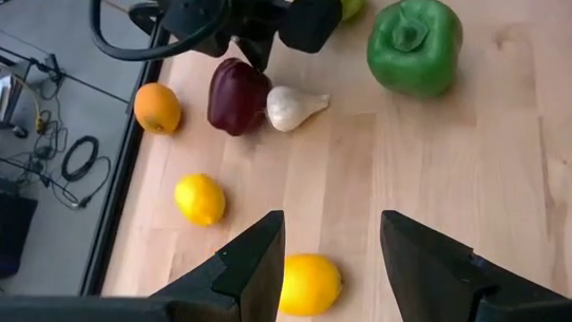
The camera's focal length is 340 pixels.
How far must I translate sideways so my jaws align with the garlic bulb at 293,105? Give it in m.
Probably 0.020 metres left.
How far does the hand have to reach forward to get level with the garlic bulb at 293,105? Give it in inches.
About 10.6 inches.
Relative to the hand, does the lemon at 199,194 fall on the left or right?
Left.
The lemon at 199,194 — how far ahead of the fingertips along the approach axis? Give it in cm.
I'd say 24.0 centimetres.
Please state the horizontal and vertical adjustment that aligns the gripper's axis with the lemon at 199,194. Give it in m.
It's 0.121 metres left and 0.092 metres down.
